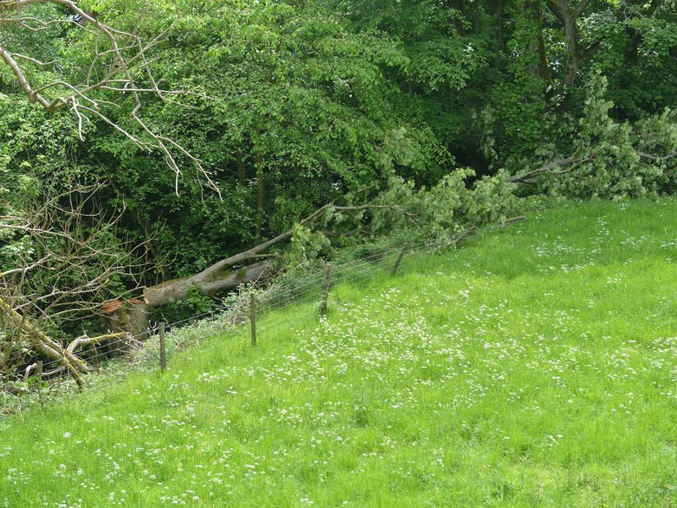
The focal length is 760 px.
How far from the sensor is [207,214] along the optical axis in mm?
25141

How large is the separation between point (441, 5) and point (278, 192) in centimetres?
984

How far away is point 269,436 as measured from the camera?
12450 mm

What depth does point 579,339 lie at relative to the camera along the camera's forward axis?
1611 centimetres

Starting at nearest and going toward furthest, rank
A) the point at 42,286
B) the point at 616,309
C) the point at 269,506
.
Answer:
the point at 269,506
the point at 42,286
the point at 616,309

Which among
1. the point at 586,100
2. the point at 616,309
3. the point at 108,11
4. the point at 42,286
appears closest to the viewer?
the point at 42,286

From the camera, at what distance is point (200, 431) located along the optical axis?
1246cm

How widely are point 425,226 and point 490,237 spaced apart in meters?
2.09

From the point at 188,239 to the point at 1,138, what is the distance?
6988 mm

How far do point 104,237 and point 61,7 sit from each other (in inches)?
466

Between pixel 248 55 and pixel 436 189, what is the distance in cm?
740

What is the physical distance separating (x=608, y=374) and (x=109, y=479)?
356 inches

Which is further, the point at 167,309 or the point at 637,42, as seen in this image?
the point at 637,42

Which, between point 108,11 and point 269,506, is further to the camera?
point 108,11

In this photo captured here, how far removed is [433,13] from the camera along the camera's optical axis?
93.2 ft

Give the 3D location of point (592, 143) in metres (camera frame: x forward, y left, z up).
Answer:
(29.05, -9.66, 4.21)

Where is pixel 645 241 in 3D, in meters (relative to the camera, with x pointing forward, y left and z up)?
(21.40, -8.58, 0.35)

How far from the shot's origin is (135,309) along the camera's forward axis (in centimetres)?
2258

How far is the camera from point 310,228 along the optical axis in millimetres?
23831

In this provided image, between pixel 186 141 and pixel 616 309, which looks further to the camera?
pixel 186 141

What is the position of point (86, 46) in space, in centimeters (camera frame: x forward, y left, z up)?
(2297, 767, 632)

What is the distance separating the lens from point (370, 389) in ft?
46.3

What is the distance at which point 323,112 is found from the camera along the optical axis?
78.5ft
